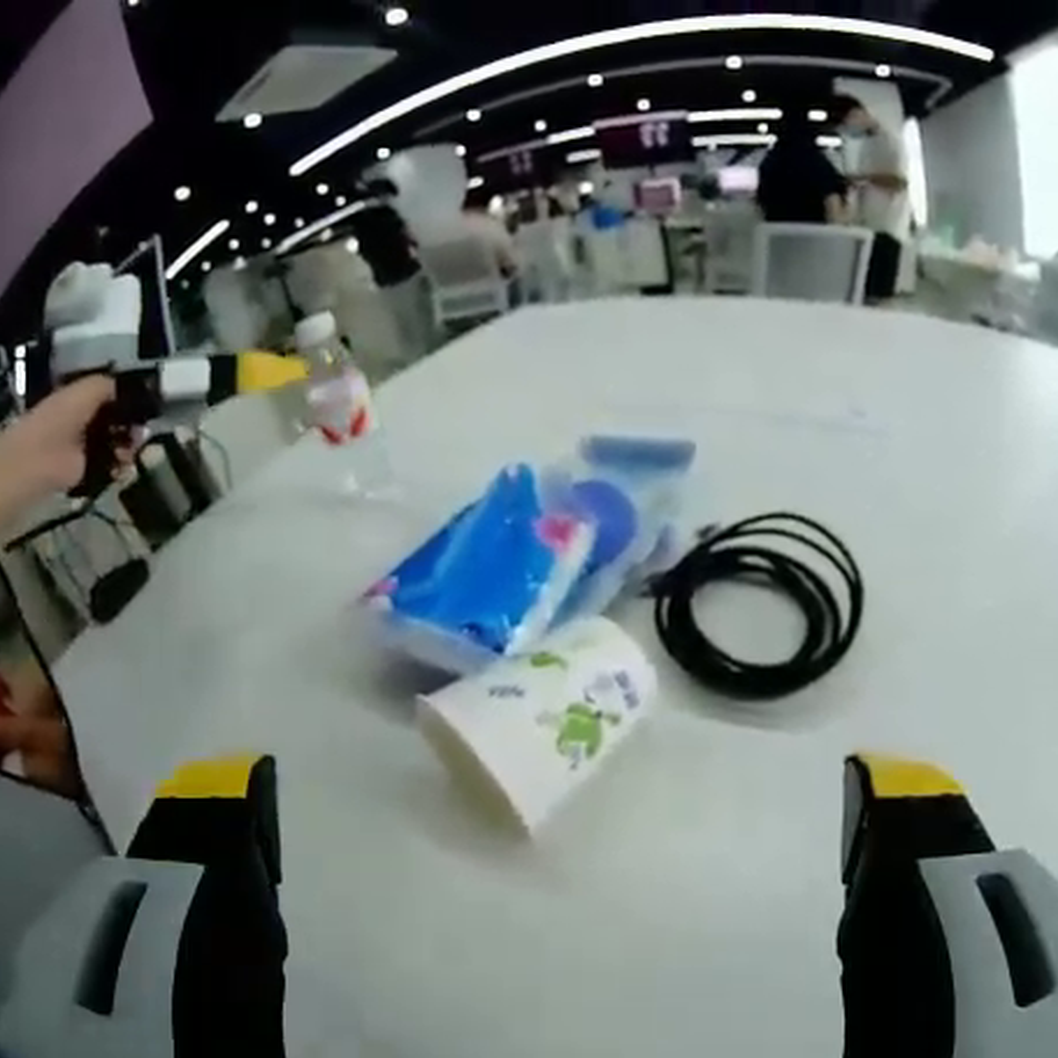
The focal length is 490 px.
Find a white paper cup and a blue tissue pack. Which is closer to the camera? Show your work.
White paper cup: at (523, 729), depth ≈ 15.5 cm
Blue tissue pack: at (548, 546), depth ≈ 28.3 cm
Compare the depths: 15.5 < 28.3
Answer: white paper cup
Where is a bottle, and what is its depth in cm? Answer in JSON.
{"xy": [342, 404], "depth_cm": 36.1}
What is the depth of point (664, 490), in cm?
32.8
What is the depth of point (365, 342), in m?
4.307
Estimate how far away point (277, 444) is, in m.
1.805
